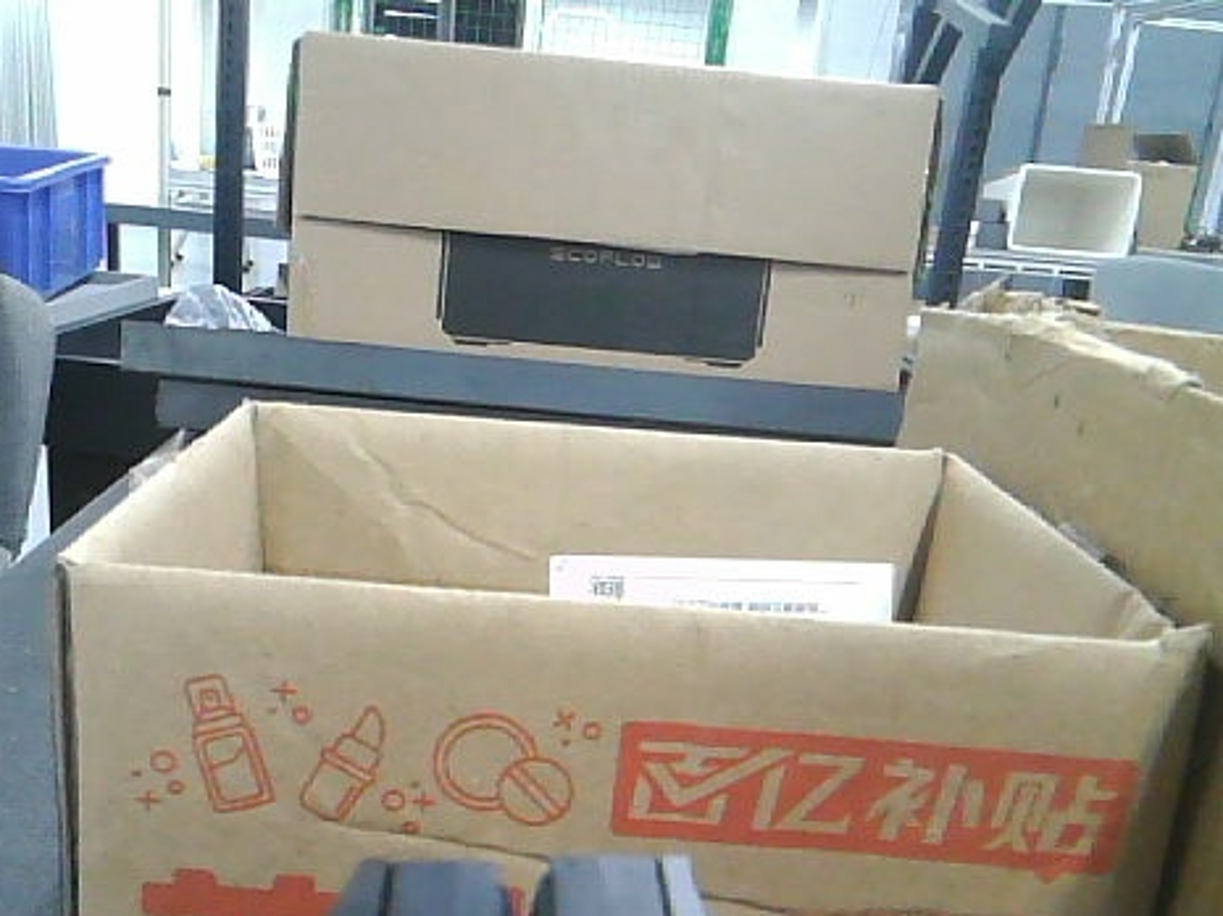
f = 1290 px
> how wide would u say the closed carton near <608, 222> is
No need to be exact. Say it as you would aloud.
twenty centimetres
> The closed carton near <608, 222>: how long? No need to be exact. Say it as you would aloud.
forty-five centimetres
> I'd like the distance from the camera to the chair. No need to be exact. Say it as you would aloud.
one hundred seventeen centimetres
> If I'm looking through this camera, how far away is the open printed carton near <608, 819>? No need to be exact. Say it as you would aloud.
twenty-four centimetres
